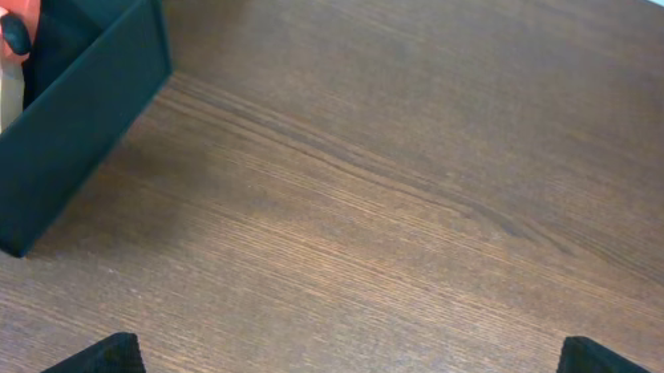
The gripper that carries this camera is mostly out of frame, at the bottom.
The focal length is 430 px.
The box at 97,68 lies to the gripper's left.
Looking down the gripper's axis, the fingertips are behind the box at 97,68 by 20.4 cm.
